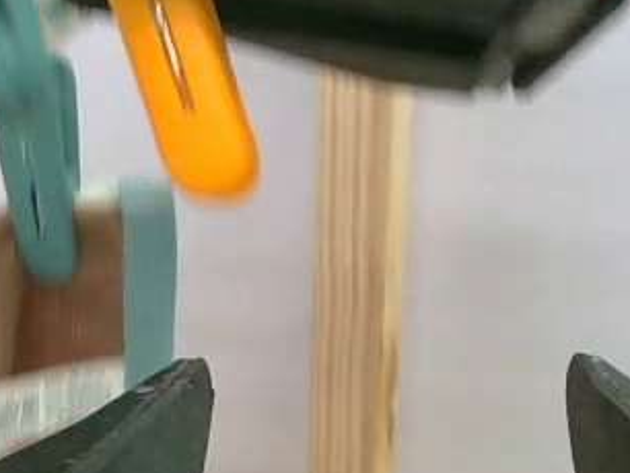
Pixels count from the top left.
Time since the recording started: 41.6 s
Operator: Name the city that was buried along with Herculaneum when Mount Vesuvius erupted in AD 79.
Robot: Pompeii
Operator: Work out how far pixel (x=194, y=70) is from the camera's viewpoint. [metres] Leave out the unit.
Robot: 0.135
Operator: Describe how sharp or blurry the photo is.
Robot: blurry and soft overall
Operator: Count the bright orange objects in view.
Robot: one
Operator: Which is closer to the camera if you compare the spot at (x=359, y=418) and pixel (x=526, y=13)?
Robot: pixel (x=526, y=13)
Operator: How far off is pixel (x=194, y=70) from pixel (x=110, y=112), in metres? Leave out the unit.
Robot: 0.389
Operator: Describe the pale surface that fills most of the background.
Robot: plain, light grey-white surface
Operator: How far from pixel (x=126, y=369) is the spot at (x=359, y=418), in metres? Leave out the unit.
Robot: 0.200
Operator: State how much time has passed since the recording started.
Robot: 41.6 s
